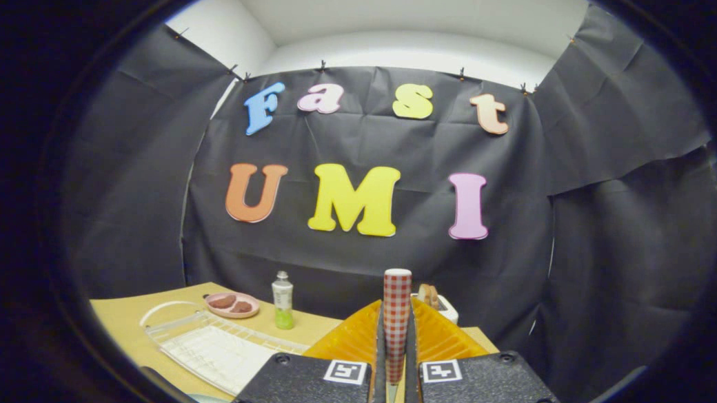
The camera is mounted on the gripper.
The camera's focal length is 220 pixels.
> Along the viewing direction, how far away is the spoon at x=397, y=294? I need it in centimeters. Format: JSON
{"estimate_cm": 10.7}
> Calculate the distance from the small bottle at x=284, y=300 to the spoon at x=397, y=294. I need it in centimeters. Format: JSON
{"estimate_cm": 58.5}
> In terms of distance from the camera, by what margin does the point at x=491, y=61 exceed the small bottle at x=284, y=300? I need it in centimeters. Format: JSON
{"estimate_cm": 36.1}
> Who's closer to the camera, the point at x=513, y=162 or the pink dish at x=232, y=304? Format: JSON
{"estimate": "pink dish at x=232, y=304"}
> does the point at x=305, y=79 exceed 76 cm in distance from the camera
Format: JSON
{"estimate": true}
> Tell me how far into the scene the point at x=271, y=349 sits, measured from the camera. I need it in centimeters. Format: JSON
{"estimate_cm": 40.4}
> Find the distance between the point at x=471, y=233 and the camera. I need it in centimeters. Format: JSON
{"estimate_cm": 76.4}
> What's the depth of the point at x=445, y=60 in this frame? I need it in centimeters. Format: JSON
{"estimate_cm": 96.5}
